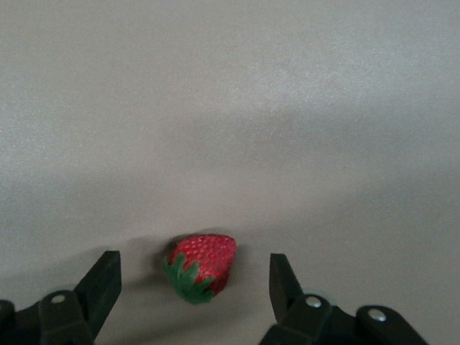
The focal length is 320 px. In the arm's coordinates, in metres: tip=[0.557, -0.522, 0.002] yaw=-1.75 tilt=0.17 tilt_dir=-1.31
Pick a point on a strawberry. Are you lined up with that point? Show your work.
Strawberry: at (197, 267)
Where the gripper would land: (195, 276)
Offset right in the picture ≈ 0.000 m
Offset up in the picture ≈ 0.010 m
Picture right, in the arm's axes = (cos(yaw), sin(yaw)) = (cos(-1.75), sin(-1.75)) = (-0.178, -0.984)
Picture up, in the arm's axes = (-sin(yaw), cos(yaw)) = (0.984, -0.178)
Move = offset right × picture right + offset up × picture up = 0.000 × (-0.178, -0.984) + 0.010 × (0.984, -0.178) = (0.010, -0.002) m
Target = tip + move = (0.557, -0.522) + (0.010, -0.002) = (0.567, -0.524) m
Distance to move = √(0.010² + (-0.002)²) = 0.010 m
Lined up (within 0.02 m)? 0.010 < 0.02, so yes
